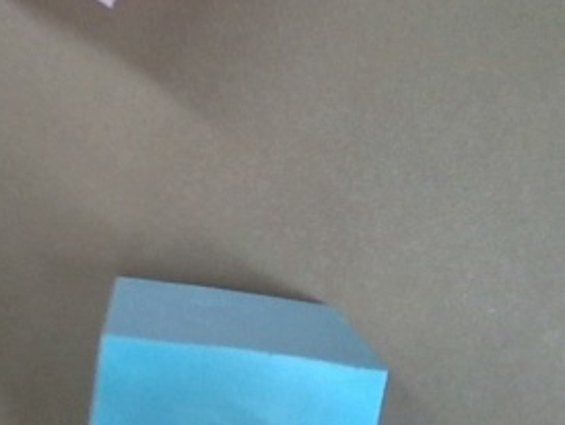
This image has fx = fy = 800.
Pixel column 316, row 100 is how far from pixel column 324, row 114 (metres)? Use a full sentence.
Pixel column 324, row 114 and pixel column 316, row 100 are 0.004 meters apart.
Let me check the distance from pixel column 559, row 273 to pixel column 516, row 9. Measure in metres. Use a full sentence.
Going straight from pixel column 559, row 273 to pixel column 516, row 9 covers 0.073 meters.
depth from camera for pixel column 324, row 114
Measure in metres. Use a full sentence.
The z-distance from the camera to pixel column 324, row 114 is 0.218 meters.
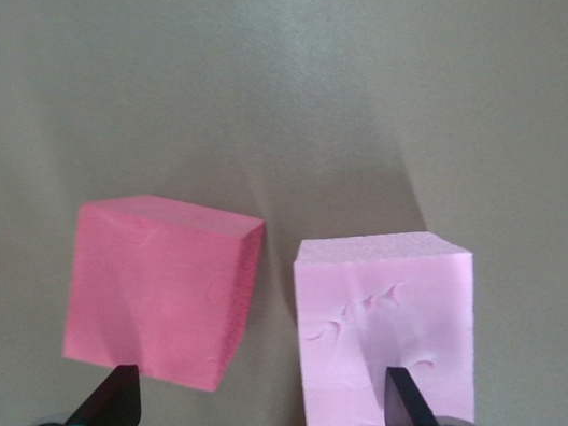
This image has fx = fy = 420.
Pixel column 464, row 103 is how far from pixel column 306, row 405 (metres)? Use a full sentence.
Pixel column 306, row 405 and pixel column 464, row 103 are 0.145 meters apart.
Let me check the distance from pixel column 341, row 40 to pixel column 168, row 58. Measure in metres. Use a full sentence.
Going straight from pixel column 341, row 40 to pixel column 168, row 58 covers 0.080 meters.
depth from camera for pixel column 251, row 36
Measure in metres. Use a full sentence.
The z-distance from the camera to pixel column 251, row 36 is 0.194 meters.
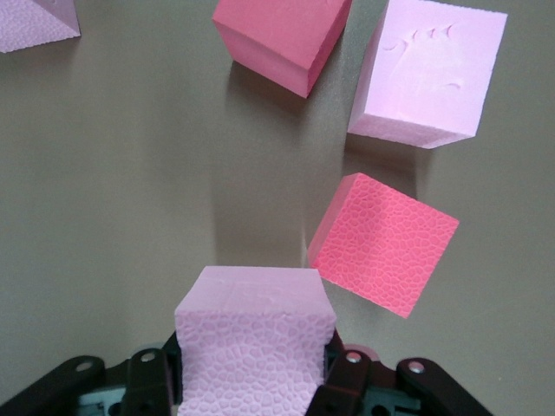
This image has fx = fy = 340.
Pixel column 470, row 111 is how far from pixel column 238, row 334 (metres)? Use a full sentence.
Pixel column 238, row 334 and pixel column 470, row 111 are 0.160 meters apart.
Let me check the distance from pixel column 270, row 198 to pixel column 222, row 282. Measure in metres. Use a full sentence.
Going straight from pixel column 270, row 198 to pixel column 222, row 282 covers 0.103 meters.
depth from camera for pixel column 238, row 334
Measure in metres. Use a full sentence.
The z-distance from the camera to pixel column 238, row 334 is 0.125 meters.
